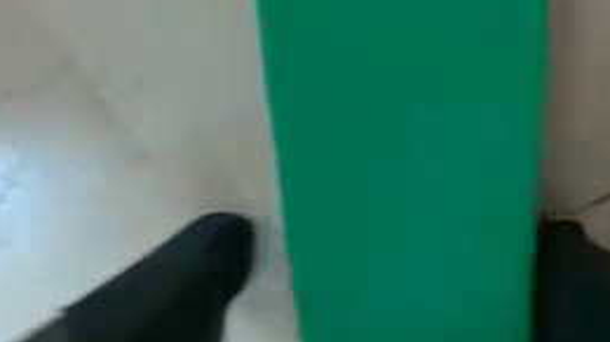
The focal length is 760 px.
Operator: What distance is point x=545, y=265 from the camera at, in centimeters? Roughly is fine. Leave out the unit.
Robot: 9
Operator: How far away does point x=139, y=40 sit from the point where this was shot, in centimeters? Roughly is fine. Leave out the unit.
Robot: 9
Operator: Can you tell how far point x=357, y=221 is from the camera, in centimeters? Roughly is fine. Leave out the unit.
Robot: 9
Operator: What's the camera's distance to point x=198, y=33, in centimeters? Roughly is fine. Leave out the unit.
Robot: 9
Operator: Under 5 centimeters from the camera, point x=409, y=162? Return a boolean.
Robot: False
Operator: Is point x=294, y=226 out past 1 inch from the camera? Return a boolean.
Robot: True
